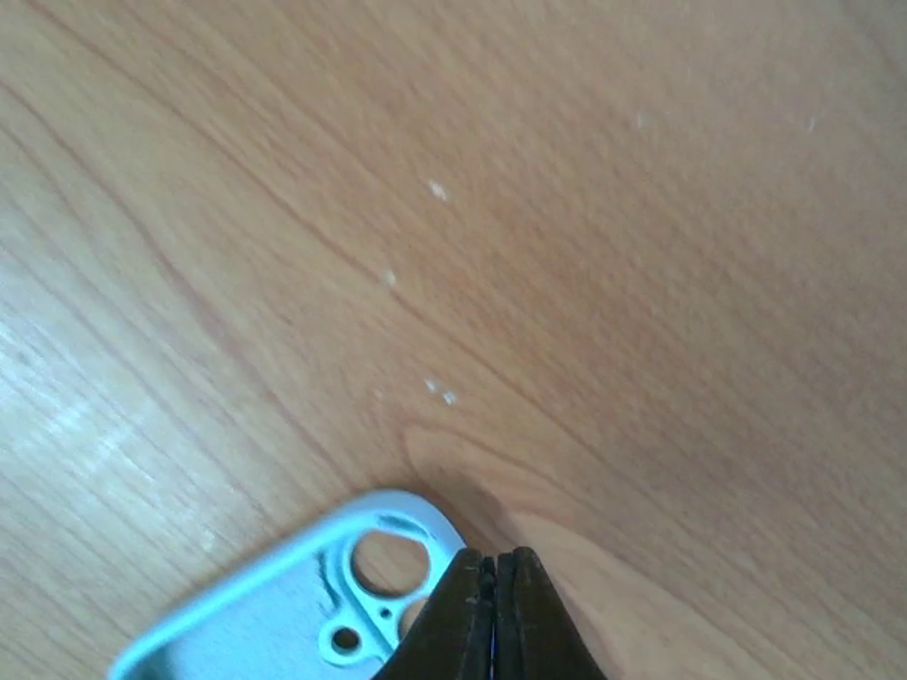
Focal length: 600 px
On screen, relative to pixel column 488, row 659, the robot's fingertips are higher.
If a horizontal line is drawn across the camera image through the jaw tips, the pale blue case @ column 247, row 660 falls below it.
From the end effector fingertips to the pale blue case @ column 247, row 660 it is 0.063 meters.
